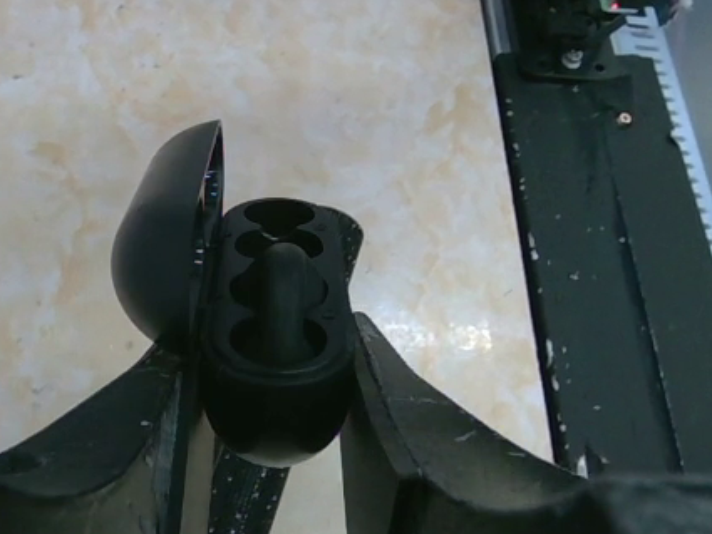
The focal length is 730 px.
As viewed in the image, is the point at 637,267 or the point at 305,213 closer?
the point at 305,213

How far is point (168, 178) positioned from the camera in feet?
0.396

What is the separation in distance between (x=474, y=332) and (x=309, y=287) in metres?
0.305

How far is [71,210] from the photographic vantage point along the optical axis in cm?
38.5

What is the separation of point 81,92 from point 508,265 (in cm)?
27.4

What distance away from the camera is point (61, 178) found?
391 mm

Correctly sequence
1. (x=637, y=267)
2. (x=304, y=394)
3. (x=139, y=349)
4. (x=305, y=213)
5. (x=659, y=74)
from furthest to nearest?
(x=659, y=74) → (x=637, y=267) → (x=139, y=349) → (x=305, y=213) → (x=304, y=394)

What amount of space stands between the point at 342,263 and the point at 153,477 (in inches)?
2.47

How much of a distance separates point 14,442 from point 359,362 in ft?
0.925

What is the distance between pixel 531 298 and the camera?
0.435 meters

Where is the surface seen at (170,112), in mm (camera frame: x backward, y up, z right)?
(-424, 93, -113)

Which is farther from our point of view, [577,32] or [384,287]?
[577,32]

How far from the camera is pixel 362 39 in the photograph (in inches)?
18.97

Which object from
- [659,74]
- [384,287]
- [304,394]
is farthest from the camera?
[659,74]

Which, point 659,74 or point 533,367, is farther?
point 659,74

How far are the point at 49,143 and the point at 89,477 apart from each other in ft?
1.236

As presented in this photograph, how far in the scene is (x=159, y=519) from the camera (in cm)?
7.2

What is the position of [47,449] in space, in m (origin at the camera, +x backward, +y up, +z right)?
(-0.075, -0.020, -0.033)

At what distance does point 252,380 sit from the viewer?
0.332ft

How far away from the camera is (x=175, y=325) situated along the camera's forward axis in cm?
10.3

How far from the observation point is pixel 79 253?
376mm

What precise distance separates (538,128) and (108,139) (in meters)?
0.272

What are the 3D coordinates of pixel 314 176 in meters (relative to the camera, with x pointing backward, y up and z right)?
(-0.430, 0.054, -0.026)
